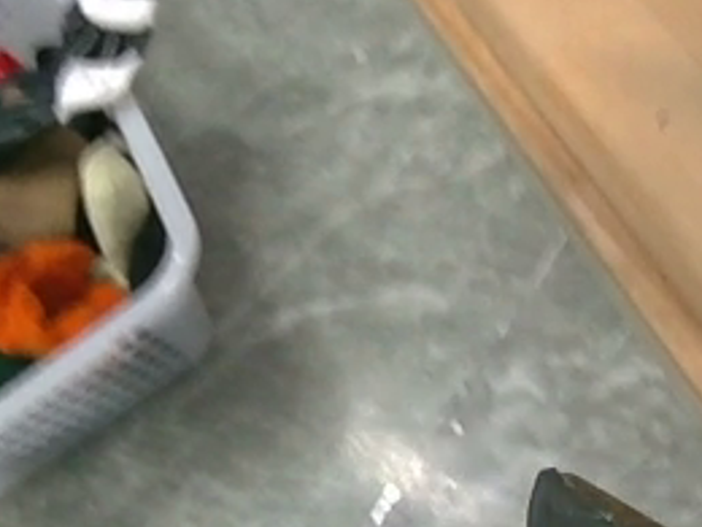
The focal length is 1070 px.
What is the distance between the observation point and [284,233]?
62.0 cm

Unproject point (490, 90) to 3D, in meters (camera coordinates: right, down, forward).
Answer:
(0.069, -0.086, 0.551)

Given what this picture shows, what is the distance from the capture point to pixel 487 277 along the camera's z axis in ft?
1.83

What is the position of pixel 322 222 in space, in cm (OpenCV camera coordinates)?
(-1.7, -2.2, 61.3)

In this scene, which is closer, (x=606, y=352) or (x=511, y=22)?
(x=606, y=352)

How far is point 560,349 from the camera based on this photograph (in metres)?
0.52

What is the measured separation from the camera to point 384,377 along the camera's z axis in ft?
1.80

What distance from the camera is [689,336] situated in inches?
17.62

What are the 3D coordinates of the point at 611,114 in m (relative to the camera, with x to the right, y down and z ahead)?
(0.134, -0.076, 0.572)

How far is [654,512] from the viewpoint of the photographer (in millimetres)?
466

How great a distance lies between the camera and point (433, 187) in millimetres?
599

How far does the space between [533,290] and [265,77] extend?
24.7 centimetres

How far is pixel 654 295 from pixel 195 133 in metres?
0.34

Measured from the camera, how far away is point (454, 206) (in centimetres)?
58.7

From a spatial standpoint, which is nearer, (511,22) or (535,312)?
(535,312)

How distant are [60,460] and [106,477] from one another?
0.04 meters

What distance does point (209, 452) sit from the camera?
22.20 inches

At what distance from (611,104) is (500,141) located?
0.06 m

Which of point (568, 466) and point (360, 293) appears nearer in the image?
point (568, 466)

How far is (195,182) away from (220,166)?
0.060ft

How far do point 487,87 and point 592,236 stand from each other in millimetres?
107
